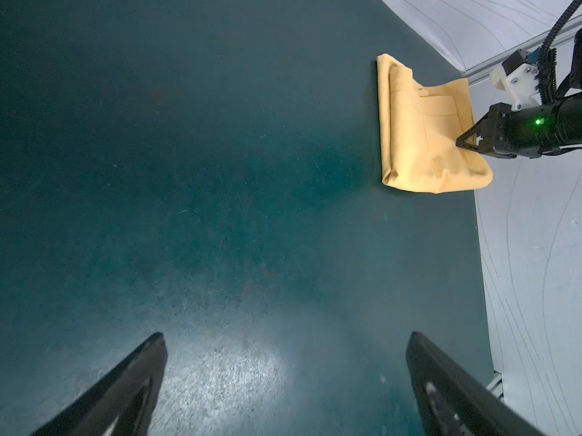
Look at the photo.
Question: please estimate depth for the point at (86, 158)
Answer in centimetres.
Answer: 18.1

Question: Can you tell how far the point at (73, 186) is from the camera? Answer in centimetres.
Answer: 17.5

Question: Compute the norm of the vector from the point at (572, 336) to the point at (86, 158). Answer in centimetres.
Answer: 84.4

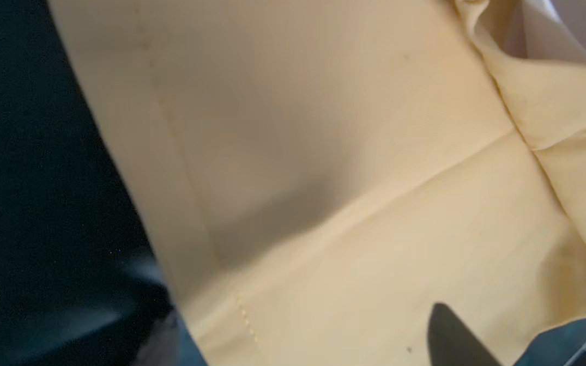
Question: please estimate depth for the point at (145, 285)
Answer in centimetres.
Answer: 9.7

Question: Can you tell how far the point at (245, 119) is from the camera? Answer in centimetres.
Answer: 9.1

Question: Compute the norm of the vector from the point at (234, 63) to the point at (245, 119). Answer in centimetres.
Answer: 1.4

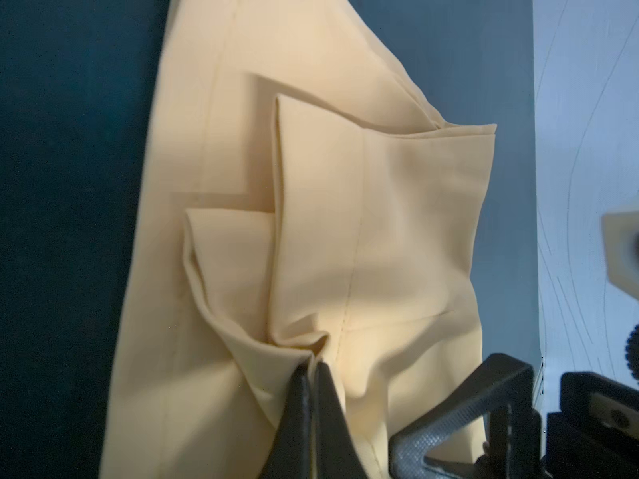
Question: please estimate depth for the point at (593, 317)
Answer in centimetres.
Answer: 51.7

Question: Can you tell how far the point at (363, 402) is from the camera? Answer in centimetres.
Answer: 12.7

Question: Compute the norm of the vector from the point at (595, 147) to the point at (483, 381). Answer in centimetres.
Answer: 56.2

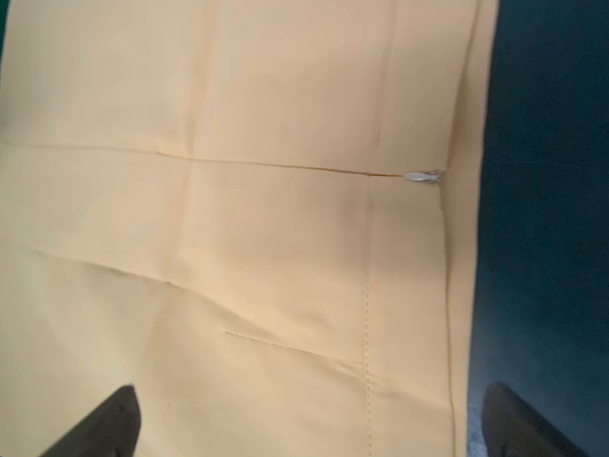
Question: please estimate depth for the point at (276, 259)
Answer in centimetres.
Answer: 19.2

Question: Can you tell how far the point at (504, 276) is from the camera? Answer in centimetres.
Answer: 15.4

Question: Compute the norm of the vector from the point at (232, 123) to the point at (504, 276). Answer in centimetres.
Answer: 16.1

